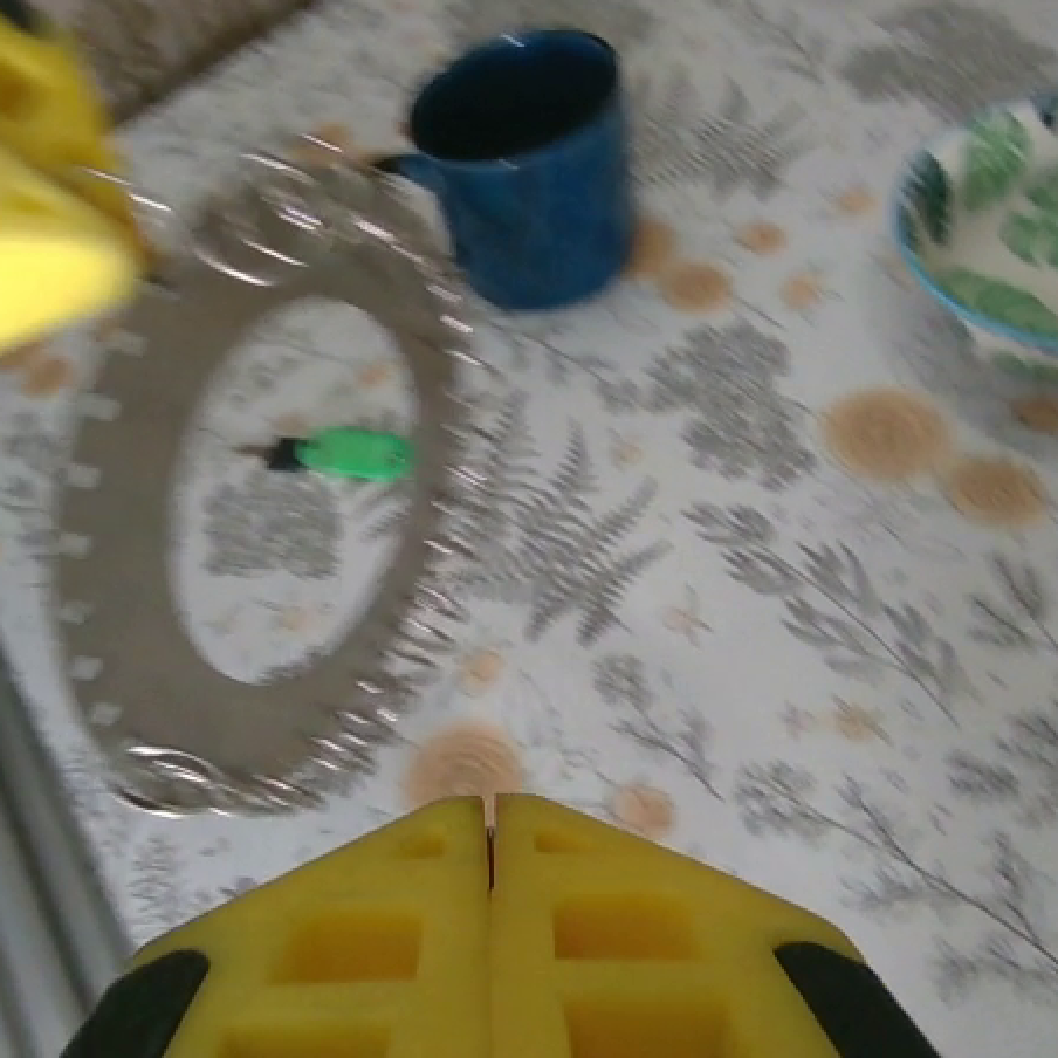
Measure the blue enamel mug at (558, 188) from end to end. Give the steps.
Real size: about 11.3 cm
Edges: (459, 59), (621, 271)
Size in the image = sqrt((621 - 459)^2 + (271 - 59)^2) = 267 px
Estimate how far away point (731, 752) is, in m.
0.28
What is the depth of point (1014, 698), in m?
0.27
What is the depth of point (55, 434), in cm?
44.5
